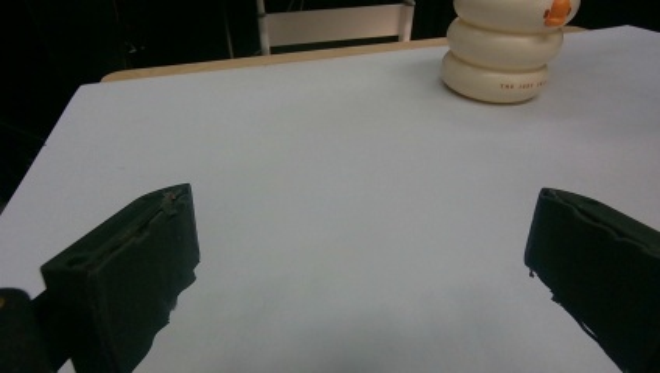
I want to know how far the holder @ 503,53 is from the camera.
The holder @ 503,53 lies at roughly 11 in from the camera.
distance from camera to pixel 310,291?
The camera sees pixel 310,291 at a depth of 7 in.
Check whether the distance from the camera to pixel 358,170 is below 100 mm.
No.
